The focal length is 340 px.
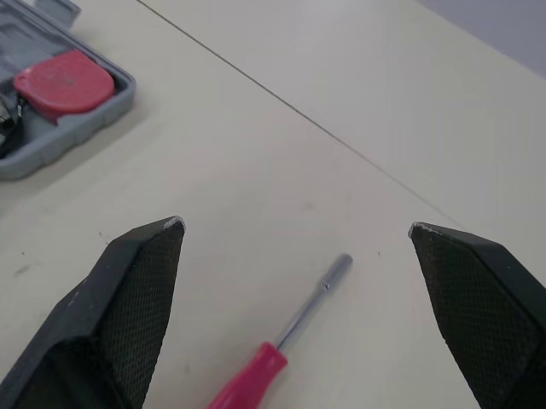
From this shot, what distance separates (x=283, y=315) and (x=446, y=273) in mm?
142

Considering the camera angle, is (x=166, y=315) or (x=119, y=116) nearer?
(x=166, y=315)

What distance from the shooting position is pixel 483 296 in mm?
68

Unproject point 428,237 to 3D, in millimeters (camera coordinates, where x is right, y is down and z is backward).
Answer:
(43, 8, -92)

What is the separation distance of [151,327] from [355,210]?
0.744 ft

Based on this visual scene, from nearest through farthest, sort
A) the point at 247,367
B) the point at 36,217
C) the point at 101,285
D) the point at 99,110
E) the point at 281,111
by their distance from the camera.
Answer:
the point at 101,285 → the point at 247,367 → the point at 36,217 → the point at 99,110 → the point at 281,111

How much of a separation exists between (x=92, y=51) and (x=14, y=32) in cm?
7.2

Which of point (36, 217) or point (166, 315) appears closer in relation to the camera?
point (166, 315)

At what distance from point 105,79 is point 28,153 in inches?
3.20

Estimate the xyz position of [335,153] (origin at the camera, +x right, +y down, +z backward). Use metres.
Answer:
(0.059, -0.051, -0.309)

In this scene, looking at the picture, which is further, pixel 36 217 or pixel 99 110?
pixel 99 110

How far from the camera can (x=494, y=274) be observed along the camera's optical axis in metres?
0.07

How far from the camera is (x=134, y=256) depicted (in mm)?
68

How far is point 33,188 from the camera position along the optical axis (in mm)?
211

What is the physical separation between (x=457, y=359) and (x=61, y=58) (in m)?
0.30

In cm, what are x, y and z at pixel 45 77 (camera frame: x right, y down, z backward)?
(-15.9, -9.2, -23.3)

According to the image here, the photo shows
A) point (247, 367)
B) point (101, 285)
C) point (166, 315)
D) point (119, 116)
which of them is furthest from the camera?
point (119, 116)

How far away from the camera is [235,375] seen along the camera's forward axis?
0.596ft

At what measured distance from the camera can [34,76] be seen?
0.23 m

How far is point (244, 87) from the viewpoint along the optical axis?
1.059 feet

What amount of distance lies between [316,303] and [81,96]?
8.46 inches

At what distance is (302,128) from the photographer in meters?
0.32

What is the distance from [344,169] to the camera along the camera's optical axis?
0.30 m
